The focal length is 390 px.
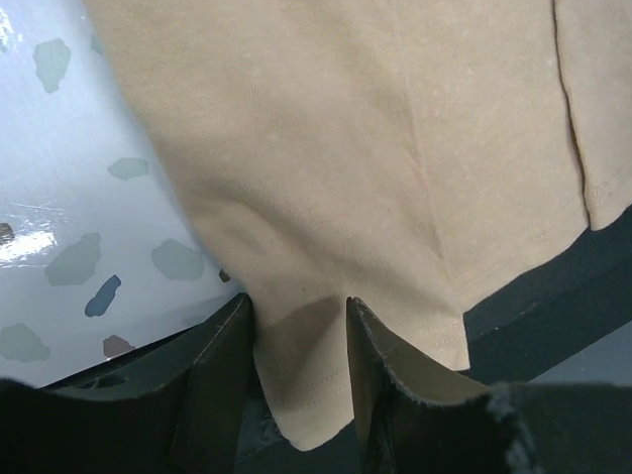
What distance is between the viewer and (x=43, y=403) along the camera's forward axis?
0.04 metres

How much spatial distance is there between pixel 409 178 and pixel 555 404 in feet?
0.44

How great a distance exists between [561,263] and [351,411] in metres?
0.14

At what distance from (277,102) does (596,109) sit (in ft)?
0.56

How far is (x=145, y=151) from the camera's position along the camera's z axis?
12.4cm

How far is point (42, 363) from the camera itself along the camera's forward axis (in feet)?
0.42

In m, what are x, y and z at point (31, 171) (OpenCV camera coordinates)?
(-0.082, -0.019, 0.114)

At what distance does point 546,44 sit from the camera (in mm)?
174

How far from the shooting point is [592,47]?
0.606 ft

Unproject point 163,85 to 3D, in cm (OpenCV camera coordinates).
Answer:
(-4.3, -4.2, 11.0)

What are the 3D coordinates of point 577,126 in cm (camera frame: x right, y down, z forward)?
(13.0, -5.5, 19.2)

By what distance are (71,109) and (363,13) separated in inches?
3.94

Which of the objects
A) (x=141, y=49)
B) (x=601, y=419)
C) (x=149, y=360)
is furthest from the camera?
(x=141, y=49)

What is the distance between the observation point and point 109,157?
121mm

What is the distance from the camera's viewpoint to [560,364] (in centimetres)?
23.3

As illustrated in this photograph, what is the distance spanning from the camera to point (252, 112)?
11.9cm

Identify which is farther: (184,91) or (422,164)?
(422,164)

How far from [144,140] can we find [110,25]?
0.03 meters

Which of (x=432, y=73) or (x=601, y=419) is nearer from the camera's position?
(x=601, y=419)

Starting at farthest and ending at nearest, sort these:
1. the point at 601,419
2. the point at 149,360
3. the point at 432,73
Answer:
the point at 432,73, the point at 149,360, the point at 601,419

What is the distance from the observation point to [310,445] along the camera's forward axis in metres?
0.16

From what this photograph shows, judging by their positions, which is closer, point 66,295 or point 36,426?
point 36,426

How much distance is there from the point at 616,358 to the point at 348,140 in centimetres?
25.3
